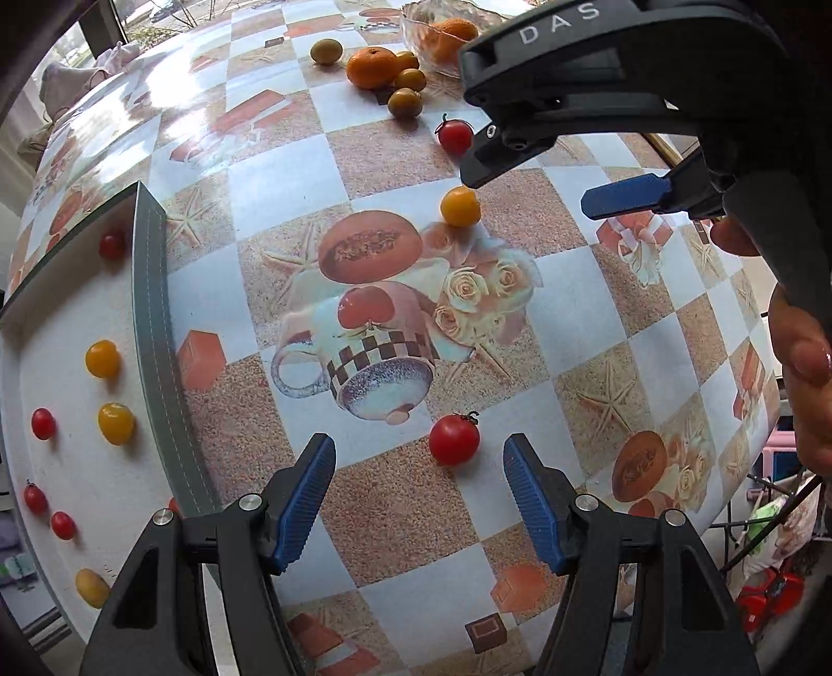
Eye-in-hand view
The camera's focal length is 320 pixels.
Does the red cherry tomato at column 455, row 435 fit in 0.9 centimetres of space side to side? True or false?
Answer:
false
